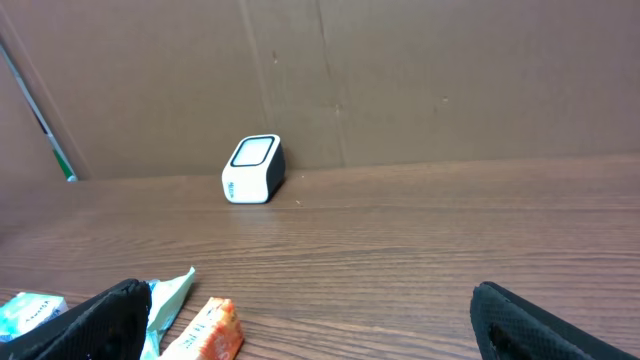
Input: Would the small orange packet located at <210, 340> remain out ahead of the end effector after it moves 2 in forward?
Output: Yes
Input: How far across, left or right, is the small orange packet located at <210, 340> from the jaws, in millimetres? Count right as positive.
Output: -89
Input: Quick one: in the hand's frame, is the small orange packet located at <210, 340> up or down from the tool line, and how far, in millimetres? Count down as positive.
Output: 161
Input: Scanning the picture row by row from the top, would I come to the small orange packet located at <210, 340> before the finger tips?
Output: No
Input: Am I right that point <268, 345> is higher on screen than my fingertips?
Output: No
